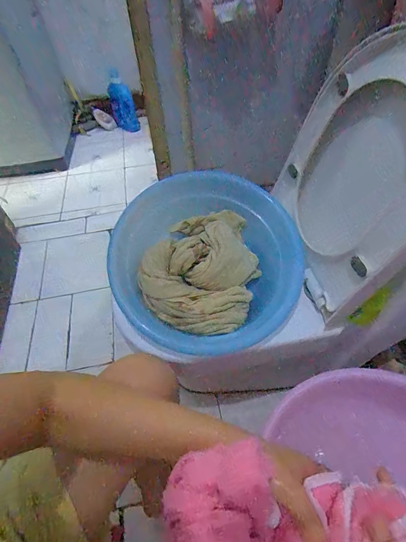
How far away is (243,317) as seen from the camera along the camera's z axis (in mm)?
597

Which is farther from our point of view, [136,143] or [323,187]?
[323,187]

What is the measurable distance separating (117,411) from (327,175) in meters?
0.522

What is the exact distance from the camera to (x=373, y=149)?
49.6 cm

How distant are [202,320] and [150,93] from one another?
0.392 meters

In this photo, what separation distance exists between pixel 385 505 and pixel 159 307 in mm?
433

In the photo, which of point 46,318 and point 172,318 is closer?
point 172,318

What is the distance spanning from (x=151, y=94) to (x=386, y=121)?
36.7cm

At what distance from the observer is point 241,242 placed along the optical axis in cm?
66.2

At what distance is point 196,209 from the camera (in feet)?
2.123

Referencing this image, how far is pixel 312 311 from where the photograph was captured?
595mm

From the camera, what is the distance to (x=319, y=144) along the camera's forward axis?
0.555m

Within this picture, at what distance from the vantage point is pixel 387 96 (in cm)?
45.5

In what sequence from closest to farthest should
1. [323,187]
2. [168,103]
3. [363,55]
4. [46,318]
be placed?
[168,103]
[363,55]
[323,187]
[46,318]

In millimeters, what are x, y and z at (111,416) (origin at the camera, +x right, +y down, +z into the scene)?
(-107, 171, 359)

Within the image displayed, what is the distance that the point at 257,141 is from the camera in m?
0.557

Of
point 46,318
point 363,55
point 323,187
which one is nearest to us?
point 363,55

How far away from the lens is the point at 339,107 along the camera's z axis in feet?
1.646

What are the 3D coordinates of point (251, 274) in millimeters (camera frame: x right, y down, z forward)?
(103, 7, 647)

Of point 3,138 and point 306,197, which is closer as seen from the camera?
point 3,138

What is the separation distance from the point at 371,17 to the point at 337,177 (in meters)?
0.228

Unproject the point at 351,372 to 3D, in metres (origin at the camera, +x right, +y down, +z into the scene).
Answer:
(0.237, 0.161, 0.489)

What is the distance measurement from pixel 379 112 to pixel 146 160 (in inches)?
14.64
